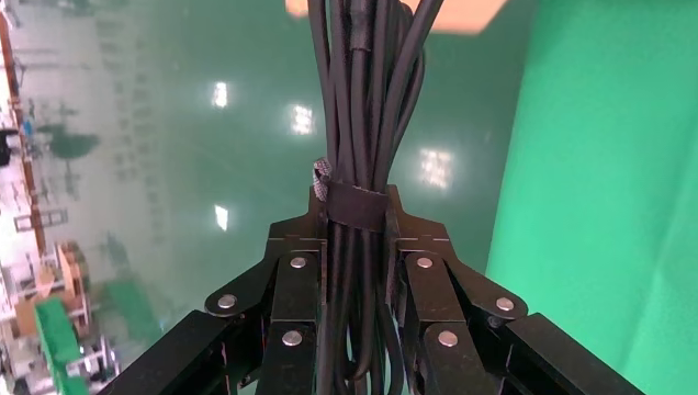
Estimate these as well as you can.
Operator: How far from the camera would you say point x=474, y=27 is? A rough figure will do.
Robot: 358mm.
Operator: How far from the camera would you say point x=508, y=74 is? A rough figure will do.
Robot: 348mm.
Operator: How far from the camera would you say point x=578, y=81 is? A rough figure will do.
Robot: 318mm.
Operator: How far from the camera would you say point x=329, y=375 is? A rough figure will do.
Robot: 150mm.
